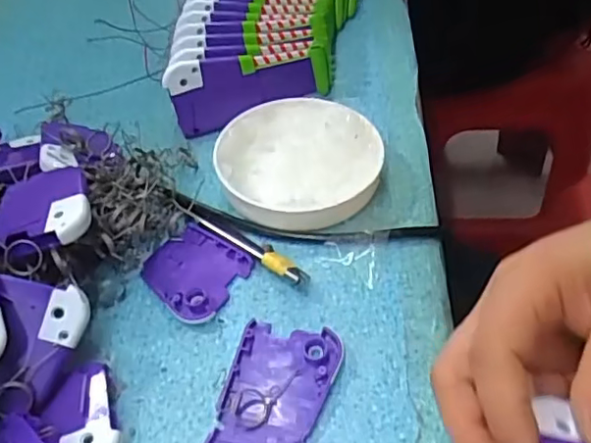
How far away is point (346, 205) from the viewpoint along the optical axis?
0.354m

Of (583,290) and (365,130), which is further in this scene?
(365,130)

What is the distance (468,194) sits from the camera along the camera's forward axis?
1.367 metres

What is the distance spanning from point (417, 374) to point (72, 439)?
0.556 ft

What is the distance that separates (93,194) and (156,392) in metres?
0.125

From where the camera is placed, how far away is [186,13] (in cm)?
45.4

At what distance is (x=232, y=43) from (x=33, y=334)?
248mm

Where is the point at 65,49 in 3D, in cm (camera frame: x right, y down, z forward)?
(-20.5, -15.3, 51.9)

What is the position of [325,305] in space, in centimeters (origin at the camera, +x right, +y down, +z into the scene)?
(1.7, 4.6, 33.4)

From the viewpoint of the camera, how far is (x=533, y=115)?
881 mm

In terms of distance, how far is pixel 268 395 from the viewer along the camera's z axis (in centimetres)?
30.4

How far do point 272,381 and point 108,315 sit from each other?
104 millimetres

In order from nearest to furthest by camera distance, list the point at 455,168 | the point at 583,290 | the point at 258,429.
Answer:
1. the point at 583,290
2. the point at 258,429
3. the point at 455,168

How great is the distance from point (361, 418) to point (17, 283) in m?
0.181

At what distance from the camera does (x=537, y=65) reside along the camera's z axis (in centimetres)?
84.6

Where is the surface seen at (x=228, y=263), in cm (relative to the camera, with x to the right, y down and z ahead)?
(-4.0, 2.5, 35.4)

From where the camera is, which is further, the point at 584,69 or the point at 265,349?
the point at 584,69

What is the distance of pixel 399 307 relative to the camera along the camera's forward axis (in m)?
0.332

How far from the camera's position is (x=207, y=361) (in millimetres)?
319

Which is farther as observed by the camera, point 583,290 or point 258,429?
point 258,429

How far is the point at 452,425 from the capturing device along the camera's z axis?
229 mm

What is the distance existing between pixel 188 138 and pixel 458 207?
102.9cm

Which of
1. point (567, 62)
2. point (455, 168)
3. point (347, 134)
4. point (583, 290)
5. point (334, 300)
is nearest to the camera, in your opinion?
point (583, 290)
